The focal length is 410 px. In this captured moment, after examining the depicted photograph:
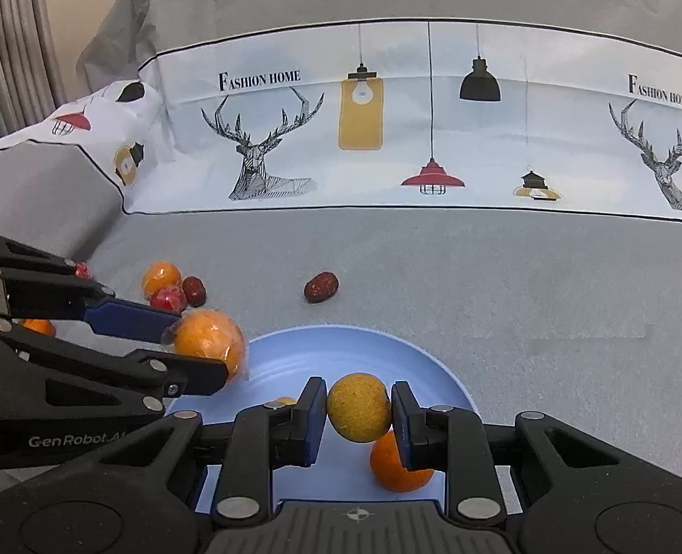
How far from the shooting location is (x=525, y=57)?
1.568ft

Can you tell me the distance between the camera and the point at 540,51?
1.537 feet

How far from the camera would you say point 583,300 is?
318mm

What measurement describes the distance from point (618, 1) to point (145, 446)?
71.8 centimetres

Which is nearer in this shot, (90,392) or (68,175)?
(90,392)

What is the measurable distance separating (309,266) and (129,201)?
340 millimetres

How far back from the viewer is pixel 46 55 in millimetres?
748

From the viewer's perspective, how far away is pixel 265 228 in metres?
0.476

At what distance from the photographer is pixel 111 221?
1.690 ft

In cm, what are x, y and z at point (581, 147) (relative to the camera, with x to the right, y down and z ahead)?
(34.6, -19.3, 49.8)

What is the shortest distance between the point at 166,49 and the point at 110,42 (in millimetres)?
218

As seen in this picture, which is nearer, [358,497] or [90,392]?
[90,392]

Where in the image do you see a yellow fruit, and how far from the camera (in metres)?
[359,406], 0.133 metres

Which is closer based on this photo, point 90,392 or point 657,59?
point 90,392

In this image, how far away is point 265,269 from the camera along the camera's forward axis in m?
0.411

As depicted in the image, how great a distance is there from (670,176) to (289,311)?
0.592 metres

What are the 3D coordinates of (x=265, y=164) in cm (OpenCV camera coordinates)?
(-11.1, -16.5, 58.2)

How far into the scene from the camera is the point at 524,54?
0.477 meters
